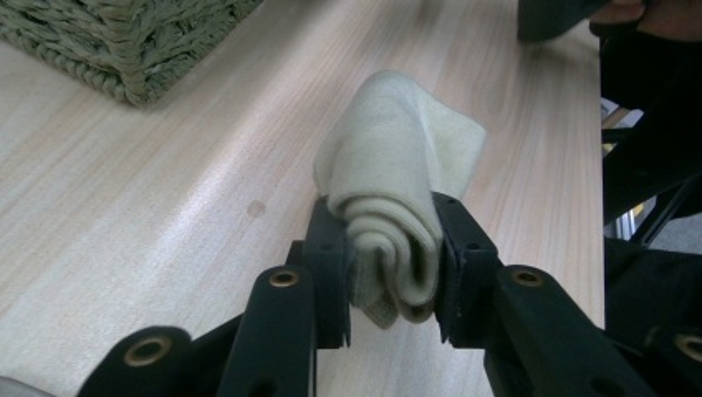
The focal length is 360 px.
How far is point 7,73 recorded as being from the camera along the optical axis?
116 mm

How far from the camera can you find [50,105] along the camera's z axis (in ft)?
0.380

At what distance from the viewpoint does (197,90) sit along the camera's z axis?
0.137m

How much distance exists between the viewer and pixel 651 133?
1.085ft

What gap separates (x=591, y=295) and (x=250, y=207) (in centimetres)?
15.0

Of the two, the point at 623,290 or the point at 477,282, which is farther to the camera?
the point at 623,290

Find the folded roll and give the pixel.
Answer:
(398, 191)

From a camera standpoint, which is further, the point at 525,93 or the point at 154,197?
the point at 525,93

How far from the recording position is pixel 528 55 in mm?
229

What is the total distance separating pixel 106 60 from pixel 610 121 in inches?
55.90

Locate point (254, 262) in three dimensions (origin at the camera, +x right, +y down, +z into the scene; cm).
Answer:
(-3.1, 2.1, 11.6)

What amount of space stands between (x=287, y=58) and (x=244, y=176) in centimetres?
6.3

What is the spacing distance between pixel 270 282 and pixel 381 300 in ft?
0.100

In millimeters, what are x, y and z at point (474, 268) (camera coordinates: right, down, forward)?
(23, 13, 69)

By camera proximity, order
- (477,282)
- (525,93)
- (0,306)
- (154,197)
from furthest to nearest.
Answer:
(525,93) > (154,197) > (0,306) > (477,282)

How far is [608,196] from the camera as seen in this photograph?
38.6 cm

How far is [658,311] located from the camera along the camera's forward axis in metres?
0.211

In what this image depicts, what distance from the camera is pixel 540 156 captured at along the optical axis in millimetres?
188
